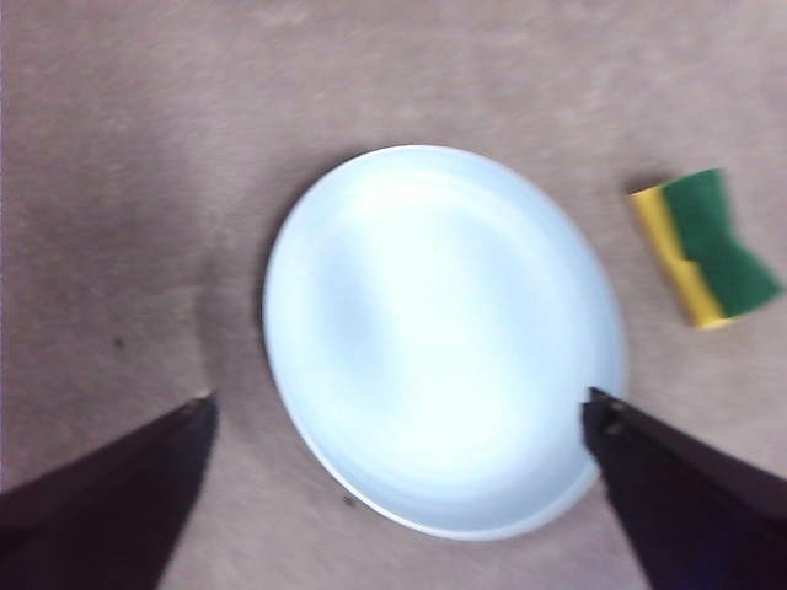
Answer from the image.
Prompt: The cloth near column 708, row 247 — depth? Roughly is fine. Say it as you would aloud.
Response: Thirty-seven centimetres.

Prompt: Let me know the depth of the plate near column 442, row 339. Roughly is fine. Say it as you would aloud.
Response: Thirty centimetres.

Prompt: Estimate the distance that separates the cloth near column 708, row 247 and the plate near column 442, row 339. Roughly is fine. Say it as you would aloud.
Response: Twenty centimetres.

